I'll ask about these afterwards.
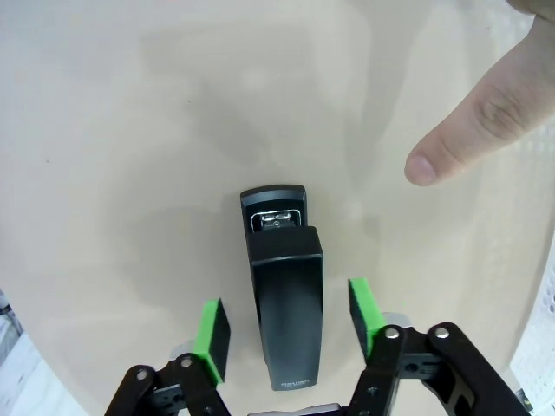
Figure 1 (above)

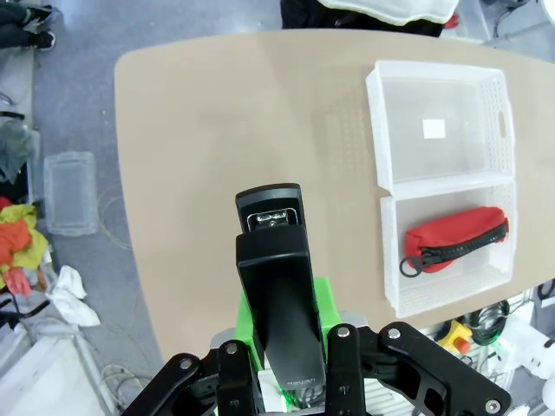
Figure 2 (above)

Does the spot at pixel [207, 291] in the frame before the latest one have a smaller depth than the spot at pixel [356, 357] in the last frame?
No
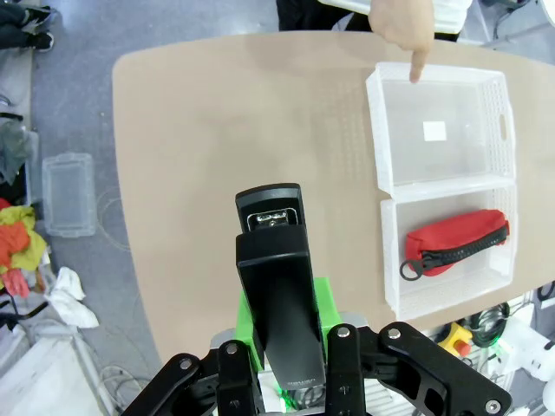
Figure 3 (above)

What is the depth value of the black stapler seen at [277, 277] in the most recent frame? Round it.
Around 11 centimeters
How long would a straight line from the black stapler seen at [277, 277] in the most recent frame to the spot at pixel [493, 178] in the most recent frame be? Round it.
Around 60 centimeters
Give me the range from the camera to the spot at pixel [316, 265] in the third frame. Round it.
Around 54 centimeters
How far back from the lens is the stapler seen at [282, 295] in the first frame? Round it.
Around 12 centimeters
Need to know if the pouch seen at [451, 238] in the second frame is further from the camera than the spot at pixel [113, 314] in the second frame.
No
